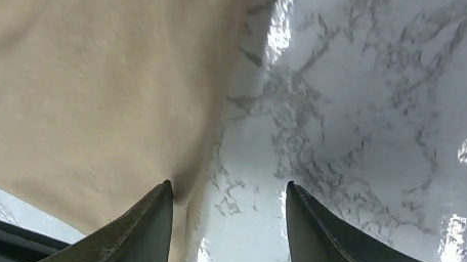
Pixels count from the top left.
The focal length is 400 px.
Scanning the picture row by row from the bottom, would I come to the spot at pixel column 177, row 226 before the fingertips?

Yes.

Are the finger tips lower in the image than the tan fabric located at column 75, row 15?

Yes.

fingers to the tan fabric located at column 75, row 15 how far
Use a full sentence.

The distance from the fingertips to the tan fabric located at column 75, row 15 is 3 inches.

